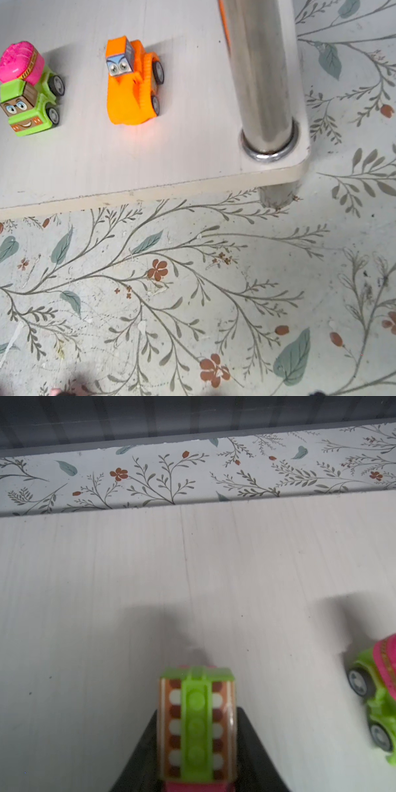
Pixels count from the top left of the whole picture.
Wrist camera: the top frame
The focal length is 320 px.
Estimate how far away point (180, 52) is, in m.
0.21
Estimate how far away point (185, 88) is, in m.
0.20
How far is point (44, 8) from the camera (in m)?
0.27
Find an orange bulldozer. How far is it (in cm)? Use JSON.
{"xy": [132, 82], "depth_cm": 18.1}
